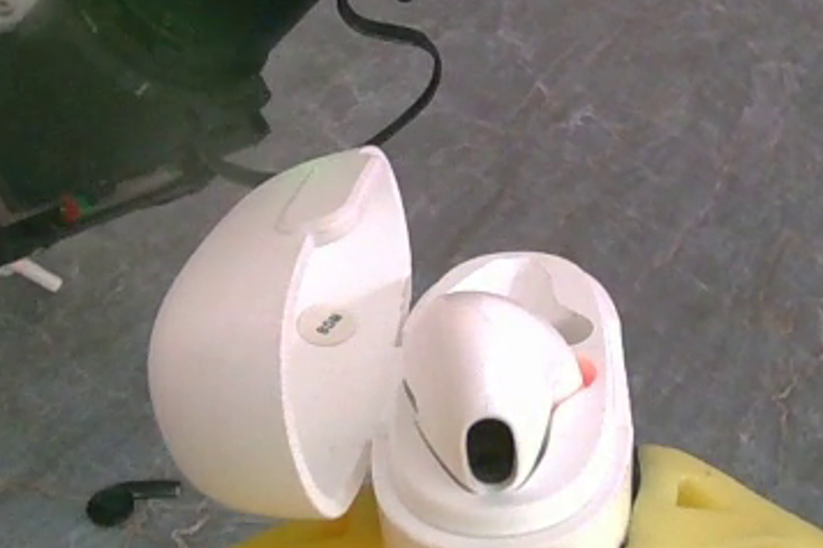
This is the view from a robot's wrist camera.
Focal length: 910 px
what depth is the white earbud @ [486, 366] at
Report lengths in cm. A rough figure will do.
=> 7 centimetres
